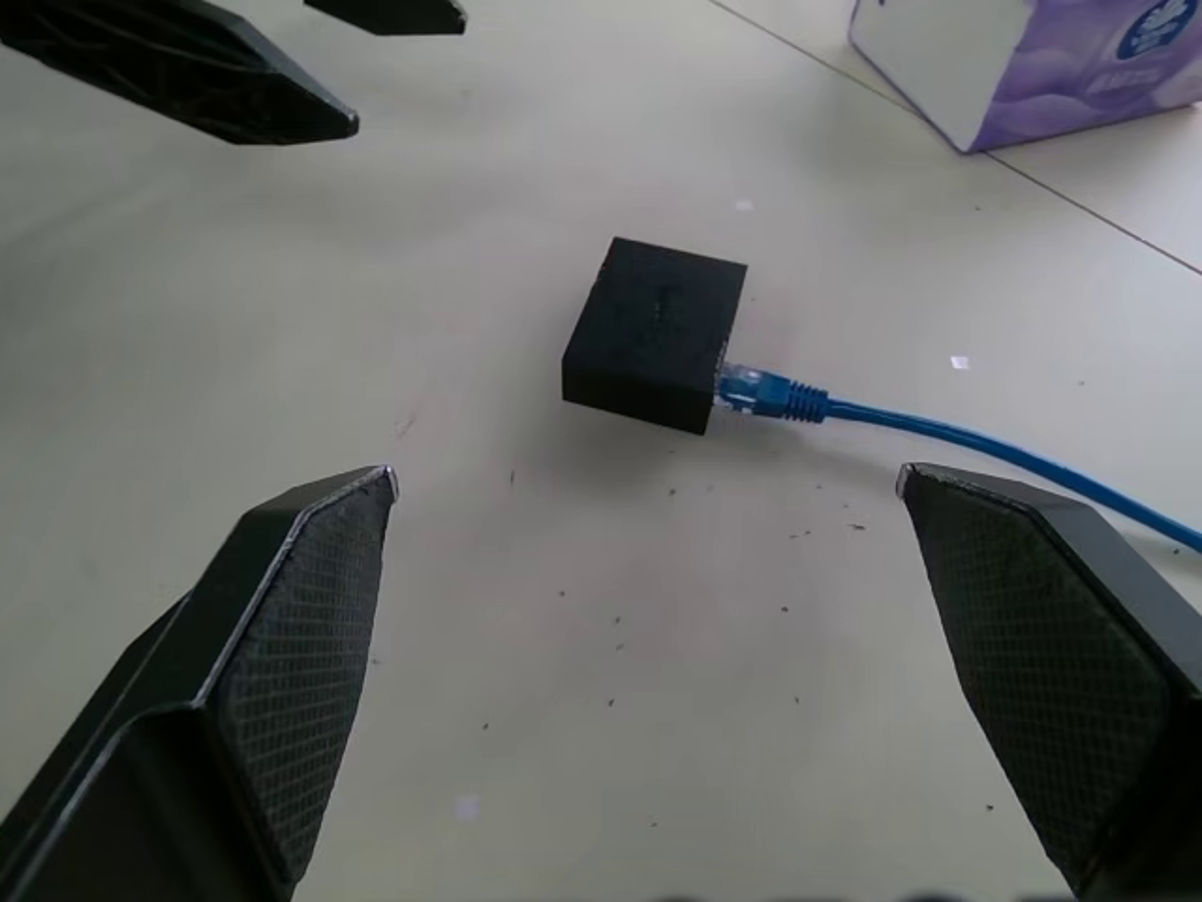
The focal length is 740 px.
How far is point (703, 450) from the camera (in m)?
0.208
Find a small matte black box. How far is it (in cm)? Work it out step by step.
Position in the image: (645, 352)
Endpoints: (582, 313), (724, 350)
Apparent size = √((724 - 582)² + (350 - 313)²) = 147 px
Real size ≈ 4.1 cm
Depth = focal length · real size / apparent size = 740 · 4.1 / 147 = 20.6 cm
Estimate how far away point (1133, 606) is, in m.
0.063
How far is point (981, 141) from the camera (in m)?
0.282
